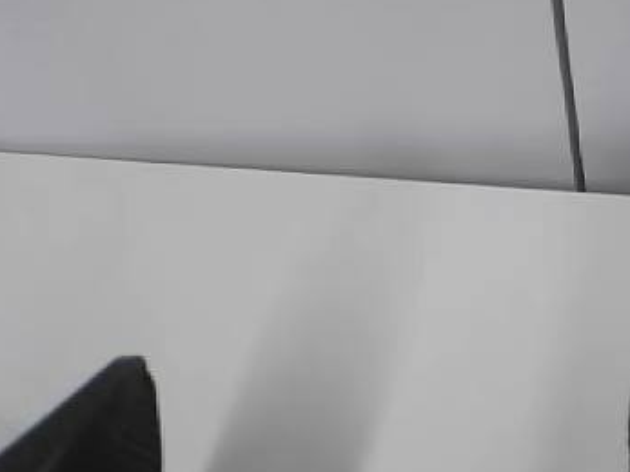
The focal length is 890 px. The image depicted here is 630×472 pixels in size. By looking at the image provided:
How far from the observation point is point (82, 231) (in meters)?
0.473

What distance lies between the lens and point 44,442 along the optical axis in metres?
0.097

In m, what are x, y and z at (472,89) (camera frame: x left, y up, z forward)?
(-0.070, 0.065, 0.391)

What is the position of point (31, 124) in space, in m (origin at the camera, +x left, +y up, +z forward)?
(0.158, 0.063, 0.520)

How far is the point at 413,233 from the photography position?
15.87 inches

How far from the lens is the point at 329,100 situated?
426mm

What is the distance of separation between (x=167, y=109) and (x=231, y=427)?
176 millimetres

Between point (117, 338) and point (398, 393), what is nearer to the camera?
point (398, 393)

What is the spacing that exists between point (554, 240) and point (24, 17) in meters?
0.270

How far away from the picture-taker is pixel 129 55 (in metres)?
0.440

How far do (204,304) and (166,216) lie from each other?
6.2 cm

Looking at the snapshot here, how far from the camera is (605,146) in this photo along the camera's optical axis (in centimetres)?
39.6

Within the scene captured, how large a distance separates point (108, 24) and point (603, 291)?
255 millimetres

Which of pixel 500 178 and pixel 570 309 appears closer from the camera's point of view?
pixel 570 309

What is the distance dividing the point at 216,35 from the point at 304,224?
96mm

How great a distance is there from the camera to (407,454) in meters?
0.345

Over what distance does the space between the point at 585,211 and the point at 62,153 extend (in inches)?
12.20

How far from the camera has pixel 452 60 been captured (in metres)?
0.379

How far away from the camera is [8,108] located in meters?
0.512

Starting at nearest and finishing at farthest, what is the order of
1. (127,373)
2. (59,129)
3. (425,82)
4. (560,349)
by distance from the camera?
1. (127,373)
2. (560,349)
3. (425,82)
4. (59,129)

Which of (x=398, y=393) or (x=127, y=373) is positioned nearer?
(x=127, y=373)

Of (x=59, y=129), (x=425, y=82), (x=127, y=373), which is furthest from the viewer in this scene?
(x=59, y=129)

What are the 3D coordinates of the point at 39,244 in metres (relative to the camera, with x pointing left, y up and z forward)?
(0.141, -0.004, 0.478)
